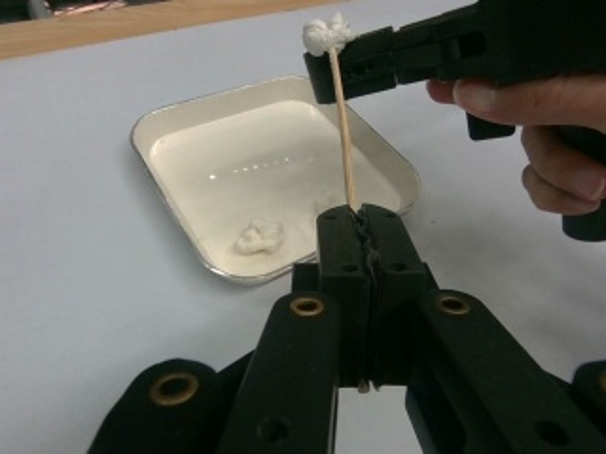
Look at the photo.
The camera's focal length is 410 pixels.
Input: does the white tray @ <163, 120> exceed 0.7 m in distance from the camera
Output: No
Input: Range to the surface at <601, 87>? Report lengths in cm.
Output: 12.9
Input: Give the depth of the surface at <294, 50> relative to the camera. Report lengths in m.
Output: 0.383
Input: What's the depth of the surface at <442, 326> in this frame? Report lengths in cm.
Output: 6.7
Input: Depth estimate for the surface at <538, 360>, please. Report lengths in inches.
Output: 8.5
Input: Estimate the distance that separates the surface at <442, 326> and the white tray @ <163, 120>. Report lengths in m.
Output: 0.262
